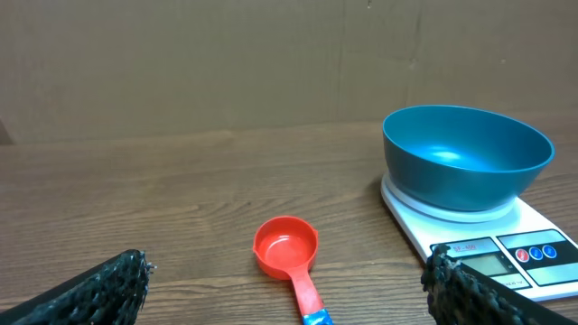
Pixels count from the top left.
the white scale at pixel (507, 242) offset from gripper (L/R):
9 inches to the right
end effector lateral offset to the teal bowl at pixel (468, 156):
9 inches to the right
